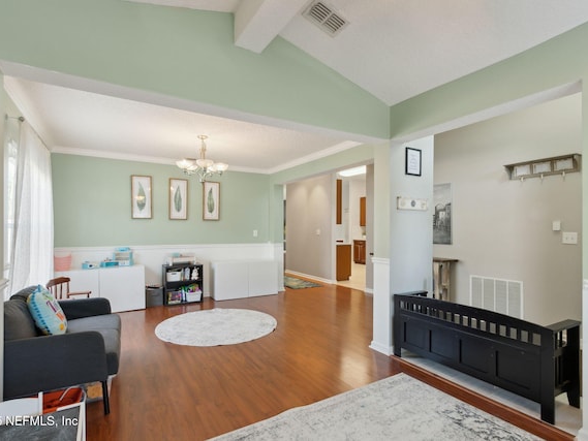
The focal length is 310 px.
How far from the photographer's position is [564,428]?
2.06 m

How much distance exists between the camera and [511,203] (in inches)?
161

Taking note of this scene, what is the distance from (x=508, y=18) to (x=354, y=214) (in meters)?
9.26

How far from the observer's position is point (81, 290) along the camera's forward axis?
4.63m

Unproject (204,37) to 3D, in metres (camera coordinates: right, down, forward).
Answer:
(-0.65, -1.33, 2.26)

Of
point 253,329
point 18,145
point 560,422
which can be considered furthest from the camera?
point 253,329

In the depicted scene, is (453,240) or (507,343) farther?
(453,240)

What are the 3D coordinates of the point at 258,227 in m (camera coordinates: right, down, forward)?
(-0.75, 0.15, 6.67)

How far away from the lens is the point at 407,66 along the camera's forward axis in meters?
2.66

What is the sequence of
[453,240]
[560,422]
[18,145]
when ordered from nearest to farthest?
1. [560,422]
2. [18,145]
3. [453,240]

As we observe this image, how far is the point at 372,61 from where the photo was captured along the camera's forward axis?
2.69 metres

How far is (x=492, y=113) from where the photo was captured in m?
2.50

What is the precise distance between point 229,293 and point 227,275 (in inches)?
13.5

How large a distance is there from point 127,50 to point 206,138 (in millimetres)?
2272

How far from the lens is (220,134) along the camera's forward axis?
4.09m

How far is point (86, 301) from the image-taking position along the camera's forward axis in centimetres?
319

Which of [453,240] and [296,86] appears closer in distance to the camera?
[296,86]

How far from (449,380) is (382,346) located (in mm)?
748

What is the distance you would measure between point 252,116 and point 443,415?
8.64 ft

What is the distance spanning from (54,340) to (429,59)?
11.3 feet

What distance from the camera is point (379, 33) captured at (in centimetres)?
236

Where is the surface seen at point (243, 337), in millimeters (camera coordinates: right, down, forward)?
(-609, 1402, 3745)
